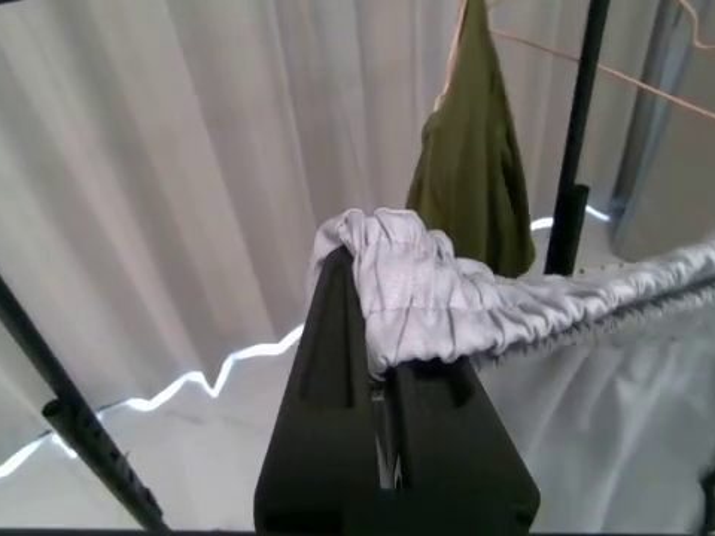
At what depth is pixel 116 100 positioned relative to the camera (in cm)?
97.3

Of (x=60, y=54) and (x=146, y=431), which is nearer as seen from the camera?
(x=60, y=54)

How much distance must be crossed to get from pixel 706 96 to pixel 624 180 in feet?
1.35

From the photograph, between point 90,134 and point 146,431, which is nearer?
point 90,134

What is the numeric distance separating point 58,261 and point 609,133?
71.18 inches

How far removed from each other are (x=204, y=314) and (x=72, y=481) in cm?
56.1

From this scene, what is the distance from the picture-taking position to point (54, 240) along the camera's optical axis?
3.487 feet

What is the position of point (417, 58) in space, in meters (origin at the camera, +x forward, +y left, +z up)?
(1.249, -0.152, 0.534)

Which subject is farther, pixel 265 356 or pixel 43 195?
pixel 265 356

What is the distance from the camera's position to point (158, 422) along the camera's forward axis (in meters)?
1.36

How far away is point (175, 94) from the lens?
1021mm

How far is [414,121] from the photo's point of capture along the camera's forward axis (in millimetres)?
1350

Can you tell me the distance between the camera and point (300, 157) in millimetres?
1243

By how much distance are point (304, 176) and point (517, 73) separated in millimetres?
710

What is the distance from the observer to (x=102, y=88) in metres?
0.95

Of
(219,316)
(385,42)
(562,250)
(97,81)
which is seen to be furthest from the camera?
(219,316)

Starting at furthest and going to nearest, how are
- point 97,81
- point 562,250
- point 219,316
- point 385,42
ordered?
point 219,316
point 385,42
point 97,81
point 562,250

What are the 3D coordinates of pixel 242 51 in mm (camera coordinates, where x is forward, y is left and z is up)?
(1038, 251, 472)

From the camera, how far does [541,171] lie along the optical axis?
1757 millimetres

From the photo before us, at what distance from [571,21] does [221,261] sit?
123.8 centimetres

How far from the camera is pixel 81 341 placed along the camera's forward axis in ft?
4.03

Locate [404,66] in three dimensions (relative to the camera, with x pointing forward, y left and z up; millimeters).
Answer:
(1243, -118, 513)

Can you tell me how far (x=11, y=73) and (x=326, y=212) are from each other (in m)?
0.79
